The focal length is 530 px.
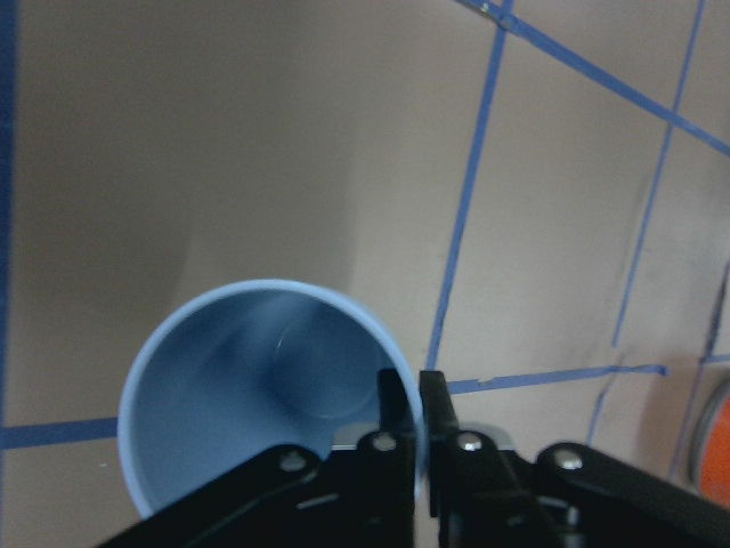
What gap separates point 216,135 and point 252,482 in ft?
0.57

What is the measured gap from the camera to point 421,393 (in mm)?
143

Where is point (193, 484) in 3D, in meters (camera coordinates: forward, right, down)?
(0.163, -0.055, 0.065)

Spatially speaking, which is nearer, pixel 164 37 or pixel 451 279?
pixel 164 37

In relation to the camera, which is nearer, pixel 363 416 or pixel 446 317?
pixel 363 416

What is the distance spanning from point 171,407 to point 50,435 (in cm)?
9.8

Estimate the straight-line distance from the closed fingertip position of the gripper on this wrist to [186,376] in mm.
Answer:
74

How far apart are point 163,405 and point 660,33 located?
0.46 meters

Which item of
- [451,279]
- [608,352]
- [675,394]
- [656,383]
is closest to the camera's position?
[451,279]

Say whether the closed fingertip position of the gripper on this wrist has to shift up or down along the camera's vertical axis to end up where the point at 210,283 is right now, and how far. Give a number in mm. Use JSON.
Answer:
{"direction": "up", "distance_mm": 33}

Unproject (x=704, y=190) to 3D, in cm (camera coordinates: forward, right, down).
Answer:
(54.7, 33.9, -8.5)

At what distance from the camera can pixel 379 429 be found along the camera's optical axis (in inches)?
4.71

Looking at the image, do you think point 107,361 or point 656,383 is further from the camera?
point 656,383

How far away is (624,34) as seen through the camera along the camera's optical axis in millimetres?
398

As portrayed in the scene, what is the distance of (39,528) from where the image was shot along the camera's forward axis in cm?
23.1

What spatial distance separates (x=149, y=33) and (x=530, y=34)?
23.3 cm

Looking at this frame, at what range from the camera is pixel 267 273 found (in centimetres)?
26.7

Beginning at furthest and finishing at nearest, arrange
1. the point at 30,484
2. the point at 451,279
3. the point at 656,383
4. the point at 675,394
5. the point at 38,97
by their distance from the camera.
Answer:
the point at 675,394, the point at 656,383, the point at 451,279, the point at 30,484, the point at 38,97

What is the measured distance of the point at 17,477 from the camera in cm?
22.1

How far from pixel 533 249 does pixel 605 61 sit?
14.8 centimetres

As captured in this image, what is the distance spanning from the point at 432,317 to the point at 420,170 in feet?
0.32

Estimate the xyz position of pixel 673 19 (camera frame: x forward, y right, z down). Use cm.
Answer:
(43.4, 24.5, -20.6)

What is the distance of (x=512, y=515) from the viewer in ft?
0.27

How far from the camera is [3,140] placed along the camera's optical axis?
7.43 inches

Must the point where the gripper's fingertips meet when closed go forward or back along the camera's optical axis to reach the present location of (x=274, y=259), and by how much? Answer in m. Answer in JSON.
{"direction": "forward", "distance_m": 0.108}

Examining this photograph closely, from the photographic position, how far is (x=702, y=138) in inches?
20.38

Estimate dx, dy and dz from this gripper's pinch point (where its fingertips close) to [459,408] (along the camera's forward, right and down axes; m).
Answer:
(0.228, 0.050, 0.060)
